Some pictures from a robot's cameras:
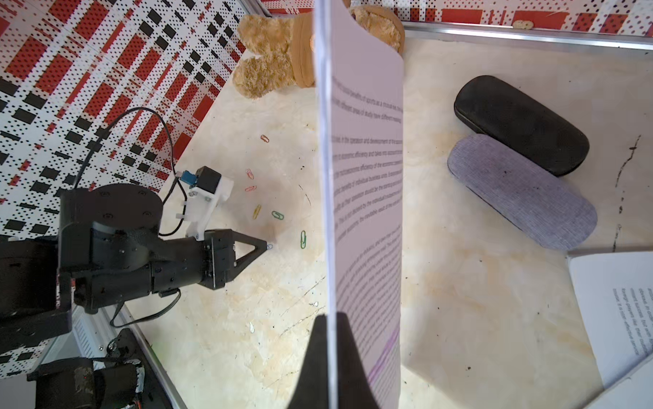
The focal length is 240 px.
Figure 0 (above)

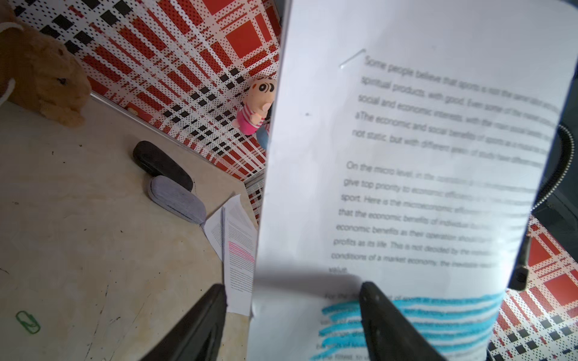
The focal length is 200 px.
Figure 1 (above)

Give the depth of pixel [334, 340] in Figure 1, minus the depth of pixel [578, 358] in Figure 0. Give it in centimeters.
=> -14.8 cm.
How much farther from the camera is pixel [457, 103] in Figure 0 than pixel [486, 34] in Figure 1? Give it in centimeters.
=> 26.6 cm.
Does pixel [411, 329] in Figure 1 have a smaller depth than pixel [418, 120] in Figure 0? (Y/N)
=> Y.
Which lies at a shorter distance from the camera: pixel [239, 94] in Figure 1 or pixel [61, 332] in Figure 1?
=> Pixel [61, 332] in Figure 1.
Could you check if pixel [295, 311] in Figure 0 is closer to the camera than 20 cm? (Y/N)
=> N.
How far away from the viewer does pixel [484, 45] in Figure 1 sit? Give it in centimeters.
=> 7.8 cm.
